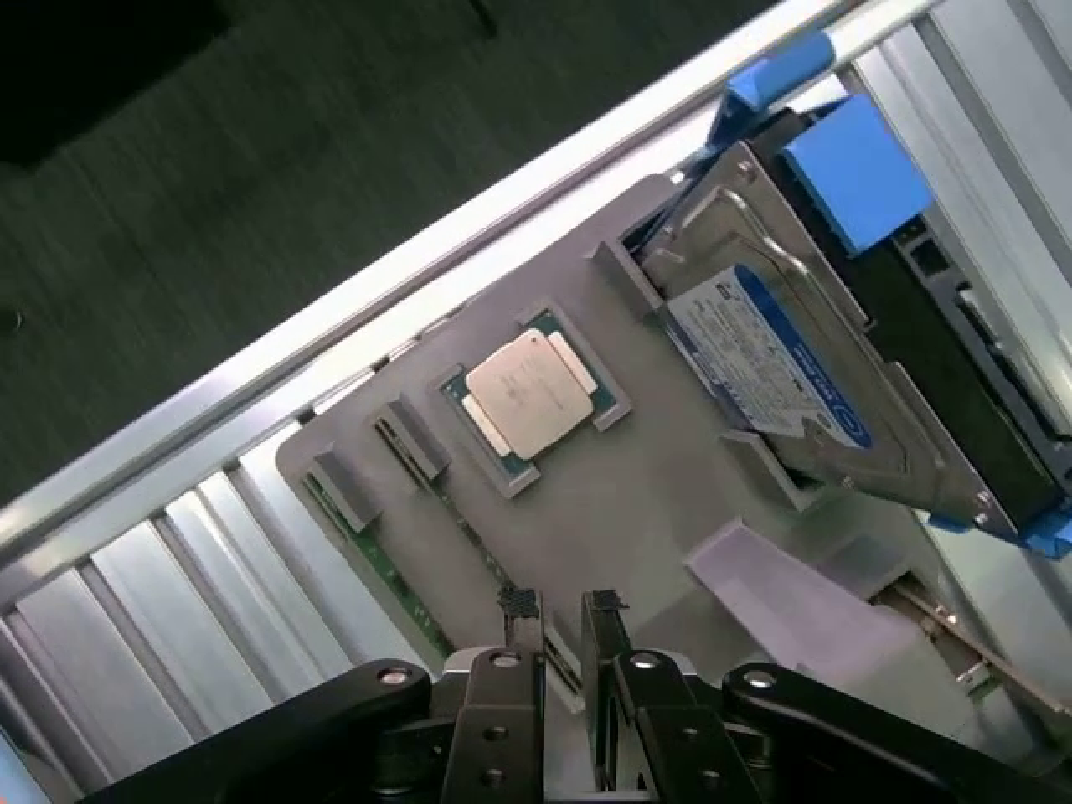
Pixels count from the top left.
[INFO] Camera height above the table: 28.9 cm
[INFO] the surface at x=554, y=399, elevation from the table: 2.3 cm
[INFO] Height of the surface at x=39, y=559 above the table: 0.0 cm
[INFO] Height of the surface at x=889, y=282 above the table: 15.7 cm
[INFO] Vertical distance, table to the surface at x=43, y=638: 0.0 cm
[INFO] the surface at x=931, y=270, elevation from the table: 15.6 cm
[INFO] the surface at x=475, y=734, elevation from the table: 20.7 cm
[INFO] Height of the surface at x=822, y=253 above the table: 15.6 cm
